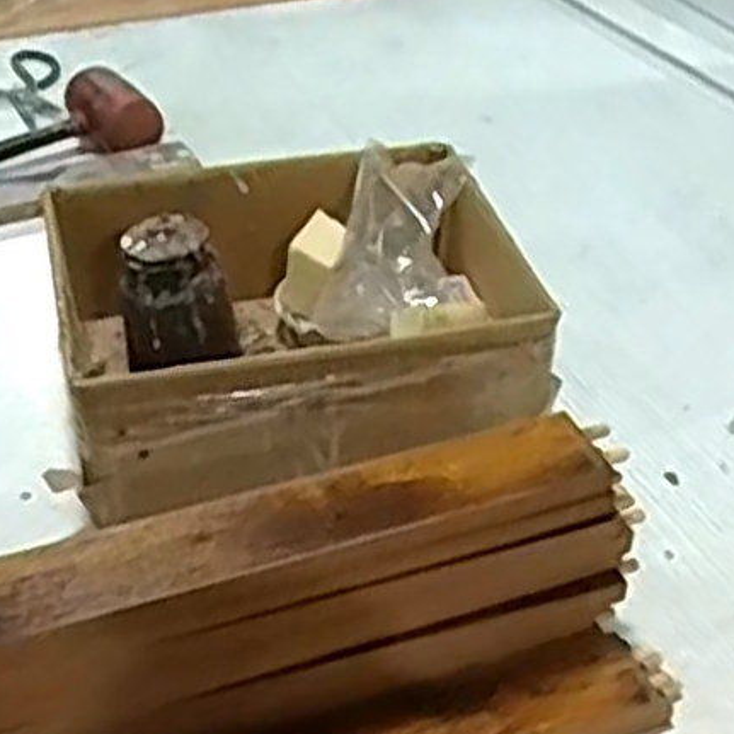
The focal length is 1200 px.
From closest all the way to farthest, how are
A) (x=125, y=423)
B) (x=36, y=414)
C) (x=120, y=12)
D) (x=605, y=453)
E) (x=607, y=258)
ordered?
1. (x=605, y=453)
2. (x=125, y=423)
3. (x=36, y=414)
4. (x=607, y=258)
5. (x=120, y=12)

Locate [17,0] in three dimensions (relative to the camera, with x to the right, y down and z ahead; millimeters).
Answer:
(-430, -449, 1507)

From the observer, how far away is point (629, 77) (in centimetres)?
135.5

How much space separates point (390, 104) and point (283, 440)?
60.5cm

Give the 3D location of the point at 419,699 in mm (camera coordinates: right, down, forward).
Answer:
(29, 183, 650)

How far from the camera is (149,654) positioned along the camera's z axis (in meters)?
0.56

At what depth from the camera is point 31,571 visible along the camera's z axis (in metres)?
0.55

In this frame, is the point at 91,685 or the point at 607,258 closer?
the point at 91,685

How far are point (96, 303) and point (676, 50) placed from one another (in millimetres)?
817

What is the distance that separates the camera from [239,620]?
0.57 m

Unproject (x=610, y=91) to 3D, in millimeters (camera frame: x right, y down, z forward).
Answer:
(265, -299, 1321)

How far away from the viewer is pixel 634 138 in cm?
123.4

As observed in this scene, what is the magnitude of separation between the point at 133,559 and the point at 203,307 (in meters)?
0.25

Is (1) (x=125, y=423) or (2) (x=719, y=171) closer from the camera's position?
(1) (x=125, y=423)

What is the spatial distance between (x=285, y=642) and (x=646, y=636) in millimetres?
241

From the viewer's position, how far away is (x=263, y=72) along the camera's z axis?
1359mm

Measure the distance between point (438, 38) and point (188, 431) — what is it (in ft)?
2.65

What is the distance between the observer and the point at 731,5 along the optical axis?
1.49 metres

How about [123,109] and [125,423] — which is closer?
[125,423]

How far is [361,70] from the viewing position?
133.5cm

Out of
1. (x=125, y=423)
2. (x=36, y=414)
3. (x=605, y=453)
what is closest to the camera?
(x=605, y=453)

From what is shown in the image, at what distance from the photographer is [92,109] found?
1.18 meters

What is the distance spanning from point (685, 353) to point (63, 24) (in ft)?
2.97
